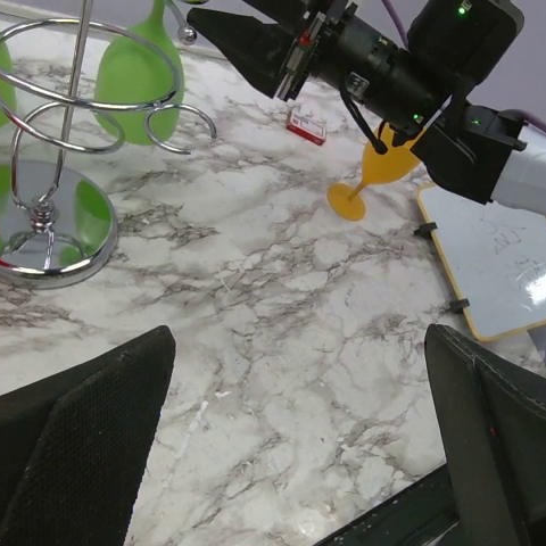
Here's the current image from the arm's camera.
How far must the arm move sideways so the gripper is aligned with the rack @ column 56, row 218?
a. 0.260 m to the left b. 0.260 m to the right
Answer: a
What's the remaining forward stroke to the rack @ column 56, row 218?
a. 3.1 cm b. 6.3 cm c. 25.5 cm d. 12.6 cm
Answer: c
